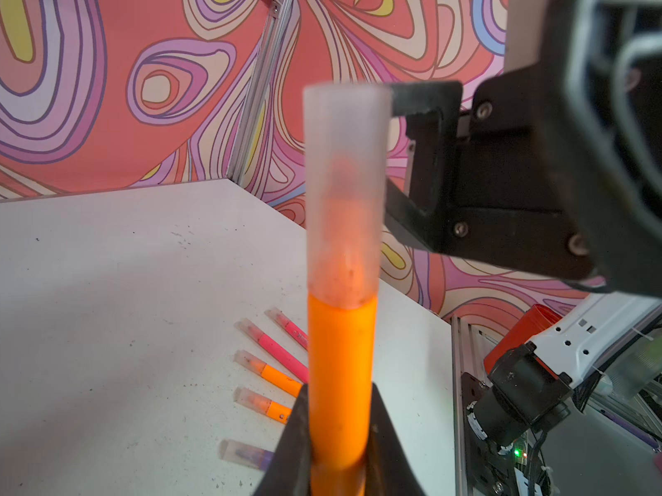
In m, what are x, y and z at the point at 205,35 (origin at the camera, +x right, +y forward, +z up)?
(-0.262, 0.580, 0.418)

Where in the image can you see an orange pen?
(341,377)

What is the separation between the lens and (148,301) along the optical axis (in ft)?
1.214

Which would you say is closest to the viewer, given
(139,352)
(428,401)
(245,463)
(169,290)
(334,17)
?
(245,463)

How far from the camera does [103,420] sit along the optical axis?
254 mm

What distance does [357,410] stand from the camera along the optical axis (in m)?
0.061

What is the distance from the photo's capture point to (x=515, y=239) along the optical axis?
100 mm

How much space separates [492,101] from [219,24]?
696mm

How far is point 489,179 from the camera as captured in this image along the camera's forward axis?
11.0 centimetres

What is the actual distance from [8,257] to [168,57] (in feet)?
1.359

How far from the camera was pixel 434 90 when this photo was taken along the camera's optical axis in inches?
3.99

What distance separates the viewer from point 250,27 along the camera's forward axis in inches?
25.86

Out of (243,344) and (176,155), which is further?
(176,155)

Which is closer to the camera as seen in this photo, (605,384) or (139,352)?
(139,352)

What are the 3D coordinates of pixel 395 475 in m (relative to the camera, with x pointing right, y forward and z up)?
(0.014, 0.061, -0.046)

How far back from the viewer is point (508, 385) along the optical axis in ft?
1.223

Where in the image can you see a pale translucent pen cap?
(346, 193)

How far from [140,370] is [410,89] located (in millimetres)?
353

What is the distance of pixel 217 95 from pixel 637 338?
86.3 cm
